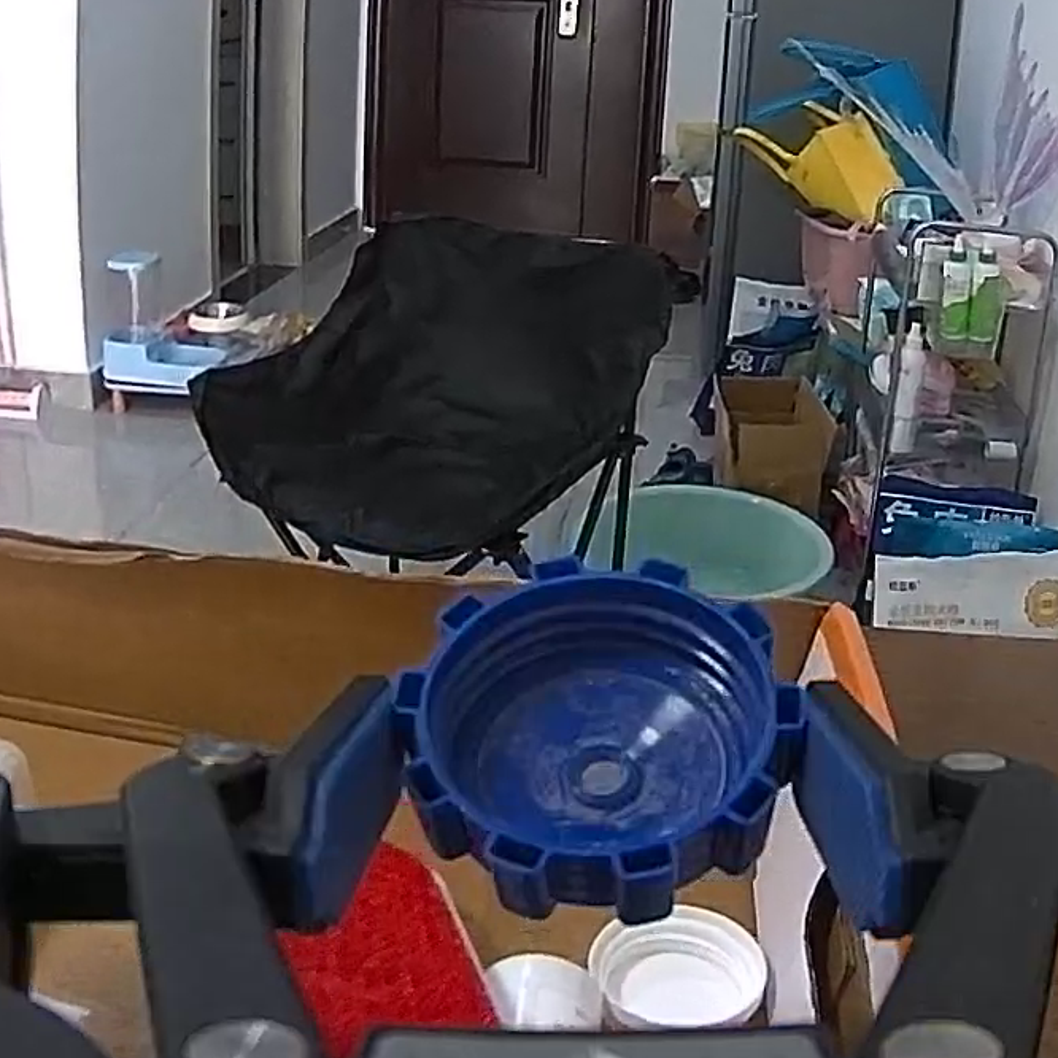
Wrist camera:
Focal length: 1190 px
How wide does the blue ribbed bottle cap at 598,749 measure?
1.7 inches
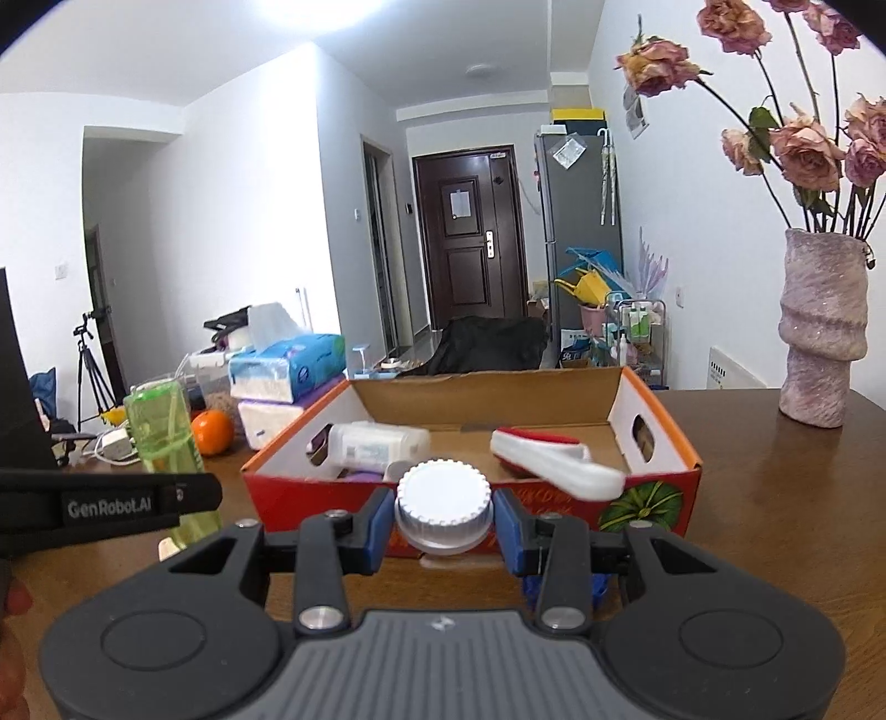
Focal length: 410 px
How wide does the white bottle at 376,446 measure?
1.7 inches
